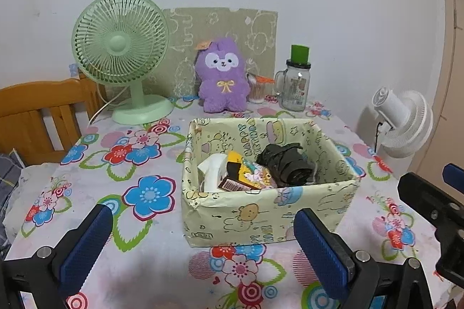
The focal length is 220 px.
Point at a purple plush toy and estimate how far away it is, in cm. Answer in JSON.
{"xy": [222, 84], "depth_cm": 54.3}
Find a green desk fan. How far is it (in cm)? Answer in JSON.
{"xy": [121, 52], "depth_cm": 39.4}
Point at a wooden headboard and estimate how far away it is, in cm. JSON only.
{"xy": [22, 109], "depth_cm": 62.1}
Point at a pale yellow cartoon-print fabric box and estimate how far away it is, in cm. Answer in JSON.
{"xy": [270, 215], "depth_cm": 20.3}
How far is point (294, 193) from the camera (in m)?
0.19
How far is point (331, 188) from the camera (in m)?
0.19
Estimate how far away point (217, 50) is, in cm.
56.9
